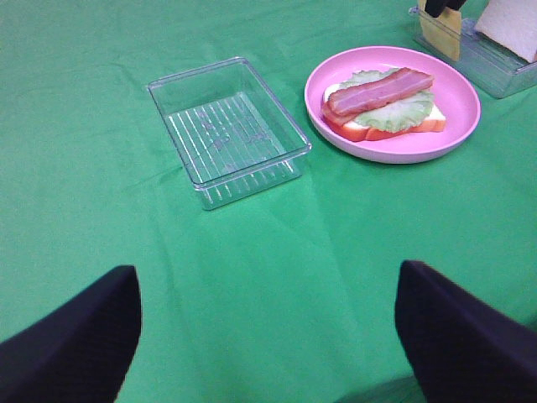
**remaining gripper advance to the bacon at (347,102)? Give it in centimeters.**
40.2

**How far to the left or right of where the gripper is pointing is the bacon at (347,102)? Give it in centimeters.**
right: 10.4

